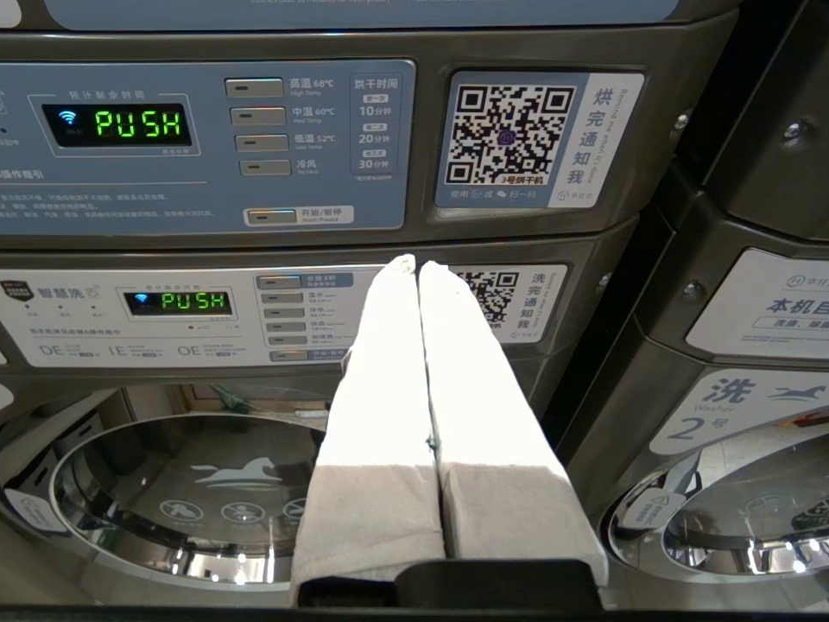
**Can you estimate how wide the QR sticker at (512, 115) actually is?**
About 0.061 m across.

**How much distance separates the camera from the QR sticker at (512, 115)?**
0.300 m, roughly.

